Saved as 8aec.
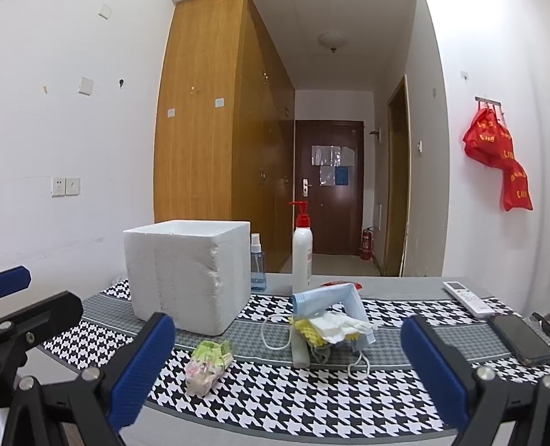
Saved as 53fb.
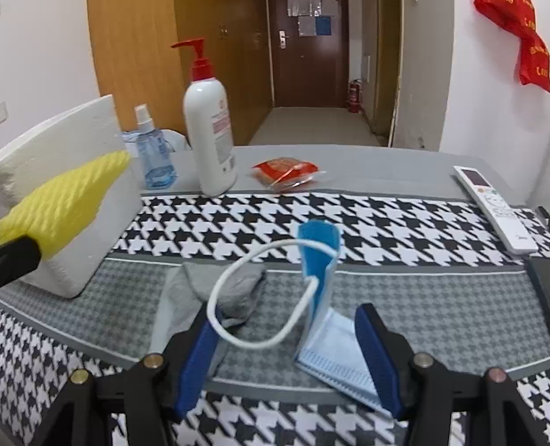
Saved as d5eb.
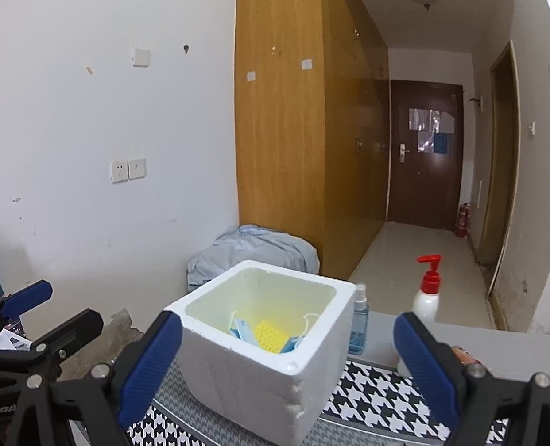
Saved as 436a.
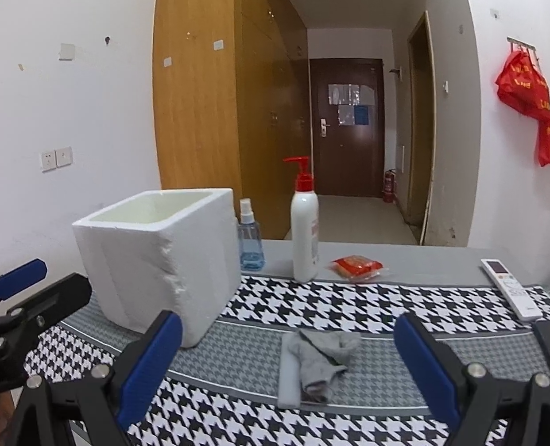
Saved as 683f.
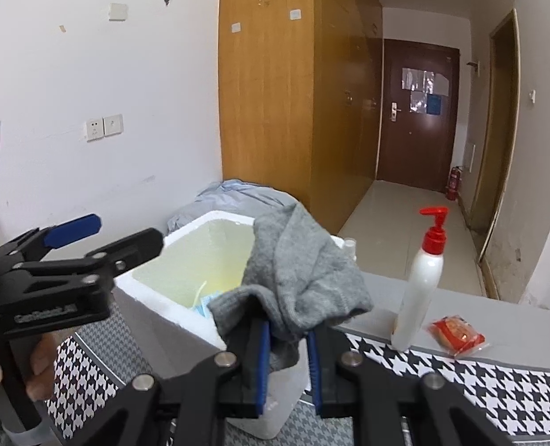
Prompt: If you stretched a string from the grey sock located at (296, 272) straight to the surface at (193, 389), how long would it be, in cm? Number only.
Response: 6.4

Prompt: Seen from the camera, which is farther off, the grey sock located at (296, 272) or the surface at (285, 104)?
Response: surface at (285, 104)

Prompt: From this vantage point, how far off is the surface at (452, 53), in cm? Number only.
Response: 242.7

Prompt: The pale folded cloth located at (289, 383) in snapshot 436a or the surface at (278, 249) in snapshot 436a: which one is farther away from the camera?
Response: surface at (278, 249) in snapshot 436a

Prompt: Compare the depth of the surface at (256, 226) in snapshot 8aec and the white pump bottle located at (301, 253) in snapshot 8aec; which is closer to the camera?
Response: white pump bottle located at (301, 253) in snapshot 8aec

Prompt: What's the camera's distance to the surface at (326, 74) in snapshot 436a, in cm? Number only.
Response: 339.7

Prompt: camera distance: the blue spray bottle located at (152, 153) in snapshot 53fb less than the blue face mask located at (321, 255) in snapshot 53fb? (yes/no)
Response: No.

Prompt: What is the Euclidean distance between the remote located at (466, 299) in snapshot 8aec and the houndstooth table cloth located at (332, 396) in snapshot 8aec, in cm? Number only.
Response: 38.1

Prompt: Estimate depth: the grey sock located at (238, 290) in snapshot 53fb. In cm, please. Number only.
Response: 18.3

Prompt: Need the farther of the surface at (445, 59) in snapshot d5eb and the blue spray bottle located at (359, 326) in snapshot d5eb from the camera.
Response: surface at (445, 59) in snapshot d5eb

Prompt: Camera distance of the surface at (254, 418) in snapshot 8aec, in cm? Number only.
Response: 22.3

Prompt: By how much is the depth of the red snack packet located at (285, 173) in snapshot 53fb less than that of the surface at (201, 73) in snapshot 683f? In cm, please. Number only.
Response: 97.0

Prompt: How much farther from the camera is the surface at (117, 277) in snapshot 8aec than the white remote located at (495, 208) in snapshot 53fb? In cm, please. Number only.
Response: 112.8

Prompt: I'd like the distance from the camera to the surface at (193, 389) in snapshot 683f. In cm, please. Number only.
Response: 6.2

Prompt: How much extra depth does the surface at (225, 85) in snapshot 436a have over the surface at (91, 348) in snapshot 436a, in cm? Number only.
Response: 107.3

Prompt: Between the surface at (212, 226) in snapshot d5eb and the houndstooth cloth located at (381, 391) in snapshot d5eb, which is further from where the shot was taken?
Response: surface at (212, 226) in snapshot d5eb

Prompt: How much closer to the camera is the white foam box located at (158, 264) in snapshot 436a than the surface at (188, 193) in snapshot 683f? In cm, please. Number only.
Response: 119.0

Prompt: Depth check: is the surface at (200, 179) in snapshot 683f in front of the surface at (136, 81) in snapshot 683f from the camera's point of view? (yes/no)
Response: No.

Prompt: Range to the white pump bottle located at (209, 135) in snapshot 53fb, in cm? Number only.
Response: 29.7

